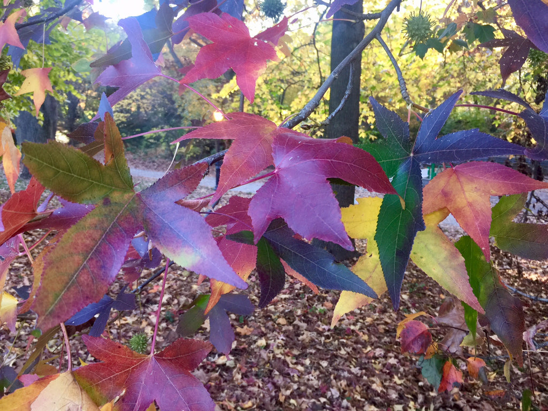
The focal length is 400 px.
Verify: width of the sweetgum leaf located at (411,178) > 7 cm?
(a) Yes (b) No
a
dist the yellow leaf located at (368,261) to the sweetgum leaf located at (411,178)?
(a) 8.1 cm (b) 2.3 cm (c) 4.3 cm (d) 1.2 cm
a
